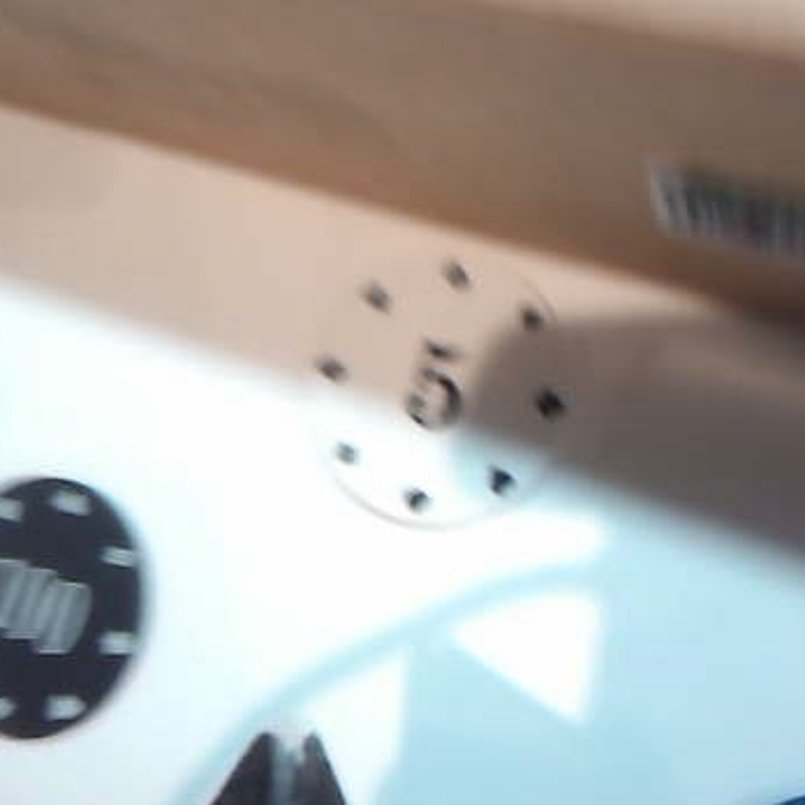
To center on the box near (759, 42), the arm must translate right.
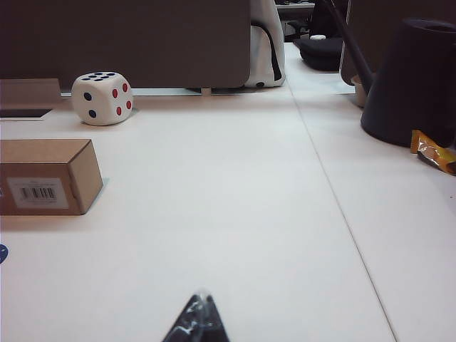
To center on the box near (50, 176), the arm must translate left.
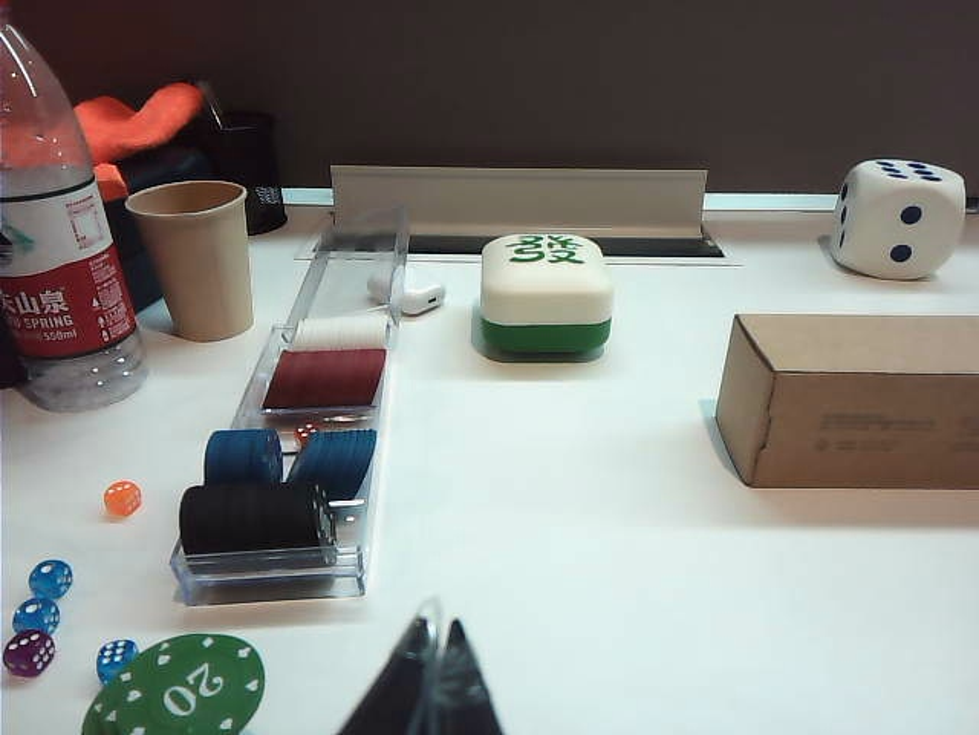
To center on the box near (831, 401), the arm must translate right.
